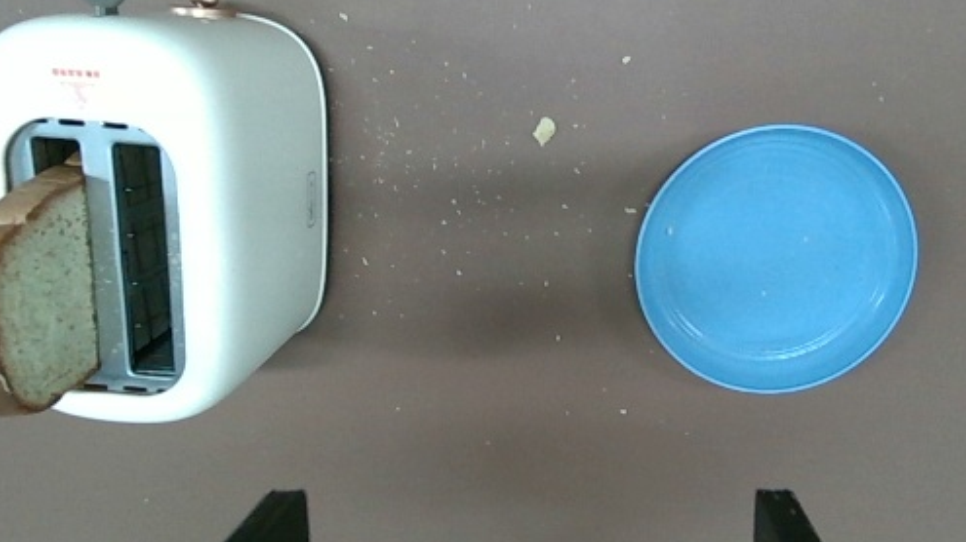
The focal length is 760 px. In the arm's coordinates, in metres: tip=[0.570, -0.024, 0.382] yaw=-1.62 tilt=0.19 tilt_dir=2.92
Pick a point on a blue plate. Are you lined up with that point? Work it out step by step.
Blue plate: at (777, 250)
Where the gripper would land: (585, 159)
Error right in the picture ≈ 0.138 m
Error up in the picture ≈ -0.066 m
Picture right, in the arm's axes = (cos(yaw), sin(yaw)) = (cos(-1.62), sin(-1.62)) = (-0.049, -0.999)
Picture up, in the arm's axes = (-sin(yaw), cos(yaw)) = (0.999, -0.049)
Move = error right × picture right + error up × picture up = 0.138 × (-0.049, -0.999) + (-0.066) × (0.999, -0.049) = (-0.073, -0.135) m
New position = tip + move = (0.570, -0.024) + (-0.073, -0.135) = (0.497, -0.159) m
Length of the move = √((-0.073)² + (-0.135)²) = 0.153 m
Lined up (within 0.02 m)? 0.153 ≥ 0.02, so no
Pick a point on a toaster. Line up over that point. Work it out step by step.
Toaster: at (188, 106)
Where the gripper would land: (585, 159)
Error right in the picture ≈ -0.194 m
Error up in the picture ≈ 0.062 m
Picture right, in the arm's axes = (cos(yaw), sin(yaw)) = (cos(-1.62), sin(-1.62)) = (-0.049, -0.999)
Picture up, in the arm's axes = (-sin(yaw), cos(yaw)) = (0.999, -0.049)
Move = error right × picture right + error up × picture up = -0.194 × (-0.049, -0.999) + 0.062 × (0.999, -0.049) = (0.071, 0.191) m
New position = tip + move = (0.570, -0.024) + (0.071, 0.191) = (0.641, 0.167) m
Length of the move = √(0.071² + 0.191²) = 0.204 m
Lined up already (within 0.02 m)? 0.204 ≥ 0.02, so no
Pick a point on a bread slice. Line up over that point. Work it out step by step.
Bread slice: at (22, 271)
Where the gripper would land: (585, 159)
Error right in the picture ≈ -0.255 m
Error up in the picture ≈ -0.008 m
Picture right, in the arm's axes = (cos(yaw), sin(yaw)) = (cos(-1.62), sin(-1.62)) = (-0.049, -0.999)
Picture up, in the arm's axes = (-sin(yaw), cos(yaw)) = (0.999, -0.049)
Move = error right × picture right + error up × picture up = -0.255 × (-0.049, -0.999) + (-0.008) × (0.999, -0.049) = (0.005, 0.255) m
New position = tip + move = (0.570, -0.024) + (0.005, 0.255) = (0.575, 0.231) m
Length of the move = √(0.005² + 0.255²) = 0.255 m
Lined up already (within 0.02 m)? 0.255 ≥ 0.02, so no
